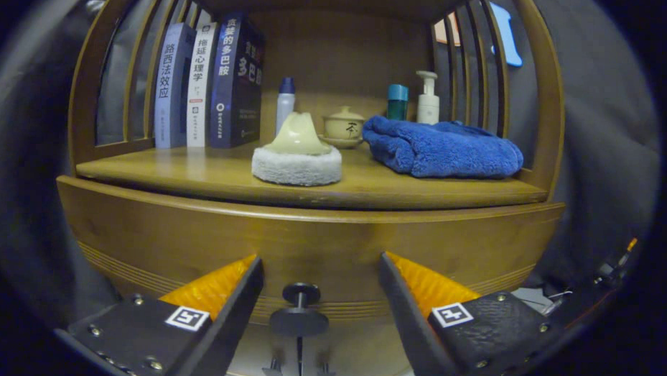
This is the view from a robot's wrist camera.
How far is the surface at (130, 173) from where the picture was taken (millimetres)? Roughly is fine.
152
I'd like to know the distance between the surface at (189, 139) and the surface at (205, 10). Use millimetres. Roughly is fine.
380
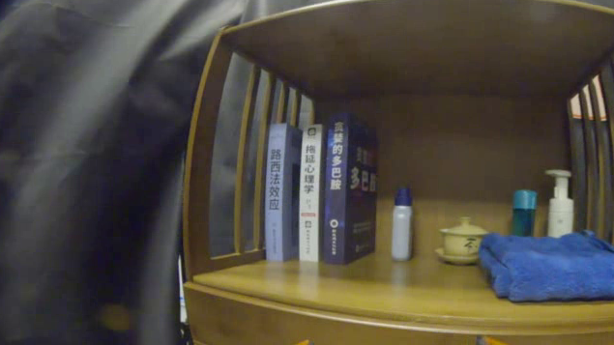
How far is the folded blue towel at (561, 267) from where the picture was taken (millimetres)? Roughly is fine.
217
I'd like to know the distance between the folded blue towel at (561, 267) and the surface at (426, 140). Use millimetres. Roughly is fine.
416
